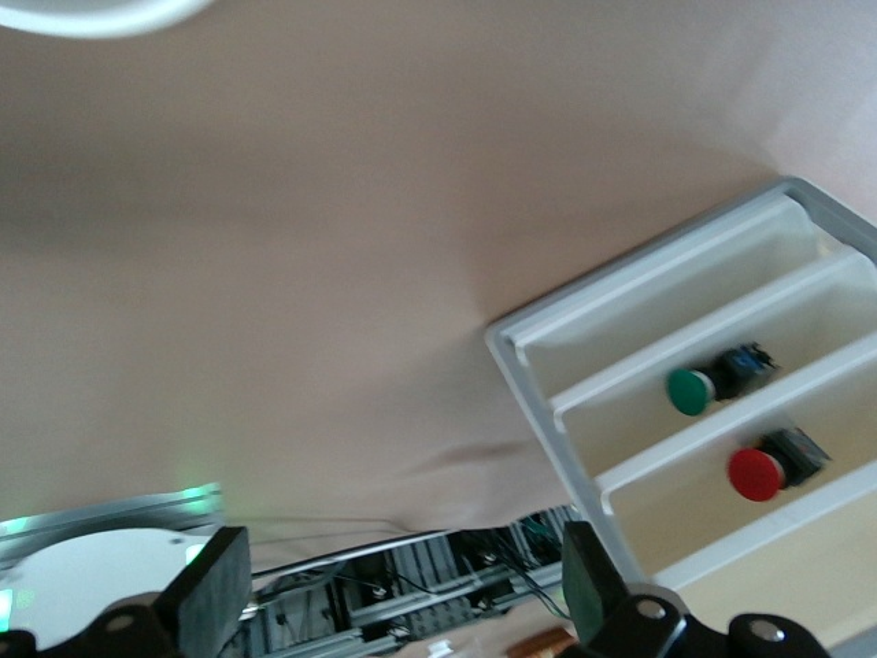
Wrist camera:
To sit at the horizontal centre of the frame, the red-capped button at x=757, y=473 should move left.
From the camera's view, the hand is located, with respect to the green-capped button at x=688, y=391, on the left.
